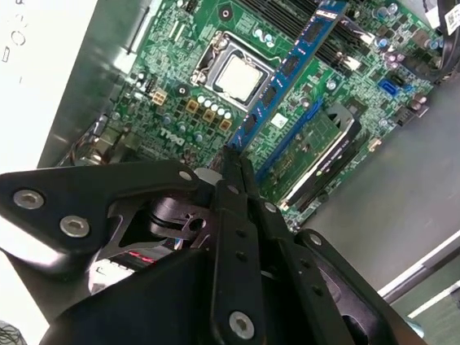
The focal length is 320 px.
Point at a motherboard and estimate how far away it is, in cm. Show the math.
Position in the image: (213, 55)
Opposite edges: (137, 49), (392, 129)
Apparent size = √((392 - 137)² + (129 - 49)²) = 267 px
Real size ≈ 25.2 cm
Depth = focal length · real size / apparent size = 320 · 25.2 / 267 = 30.2 cm
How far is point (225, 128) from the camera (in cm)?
31.2
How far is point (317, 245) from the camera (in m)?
0.118
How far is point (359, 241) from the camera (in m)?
0.291
